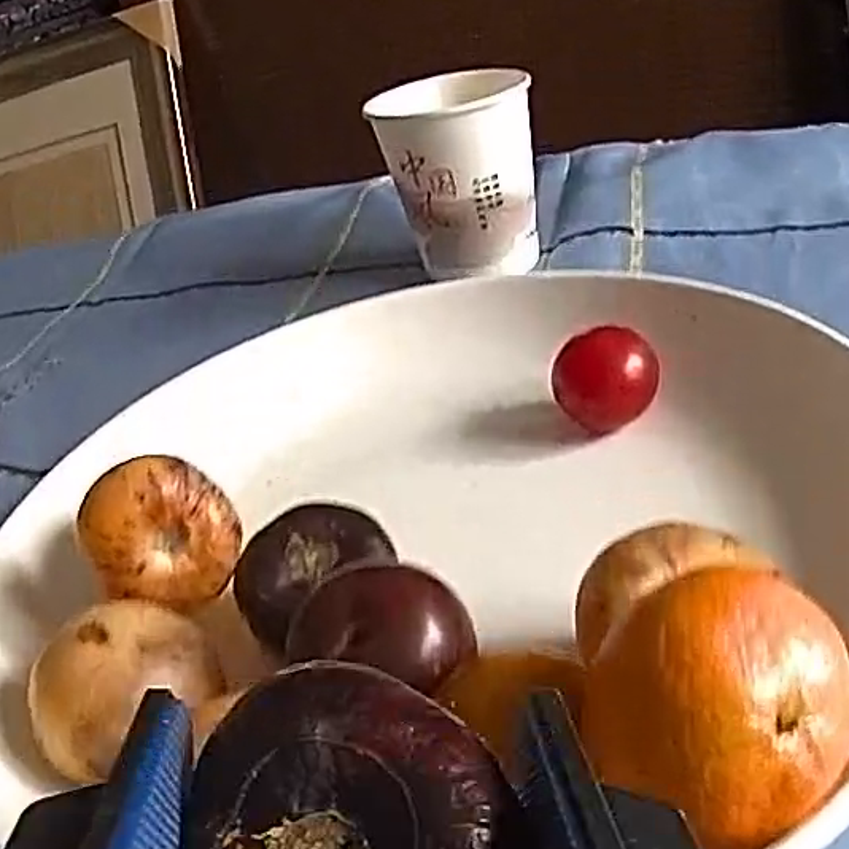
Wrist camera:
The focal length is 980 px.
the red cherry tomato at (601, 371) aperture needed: 3.3 centimeters
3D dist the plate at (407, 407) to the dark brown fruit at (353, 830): 23.4 centimeters
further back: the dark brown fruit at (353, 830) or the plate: the plate
